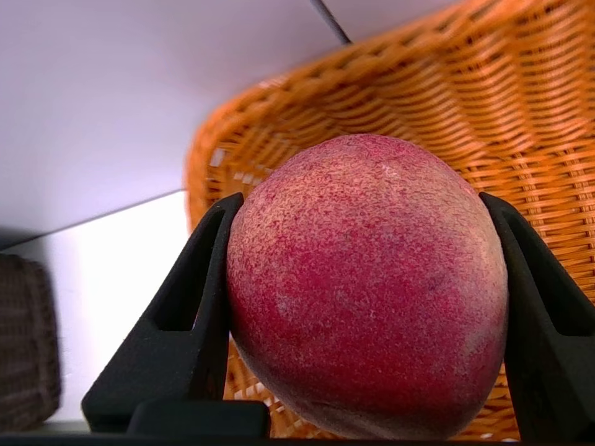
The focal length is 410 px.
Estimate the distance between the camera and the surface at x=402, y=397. about 7.9 centimeters
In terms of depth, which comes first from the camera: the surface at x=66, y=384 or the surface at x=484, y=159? the surface at x=484, y=159
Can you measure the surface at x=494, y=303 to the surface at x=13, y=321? about 35.5 centimeters
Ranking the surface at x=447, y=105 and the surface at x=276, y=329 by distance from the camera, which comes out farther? the surface at x=447, y=105
